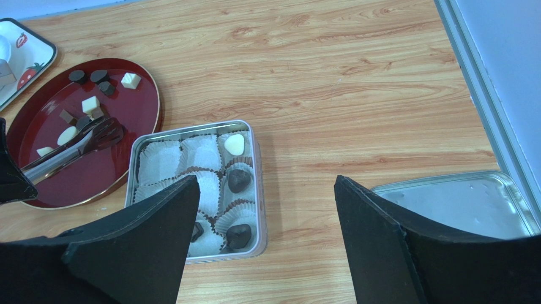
1. how far is the red plate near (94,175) off the gripper centerline, left or right, in m?
left by 0.289m
2. can u tell if the square grey tin near (220,128) is left or right of gripper
left
3. The chocolate near (239,232) — depth, in m?
approx. 0.357m
4. Is the gap between the fingertips and the white heart near (233,145) smaller than 0.6m?
yep
5. How big is the sideways gap from the hand to the chocolate near (239,232), and which way, in m?
left by 0.035m
6. How far in front of the end effector tip, along its axis, is the square grey tin near (220,128), in m?
approx. 0.205m
